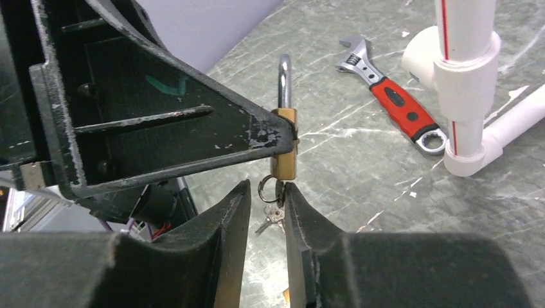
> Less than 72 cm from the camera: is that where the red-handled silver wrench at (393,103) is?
yes
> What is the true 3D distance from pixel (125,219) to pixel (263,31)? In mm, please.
About 467 mm apart.
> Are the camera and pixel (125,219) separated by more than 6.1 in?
yes
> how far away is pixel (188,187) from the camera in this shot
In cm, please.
Approximately 49.8 cm.
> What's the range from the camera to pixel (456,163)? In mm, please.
Estimated at 269 mm.
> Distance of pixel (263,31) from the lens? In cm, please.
Roughly 61.9 cm.
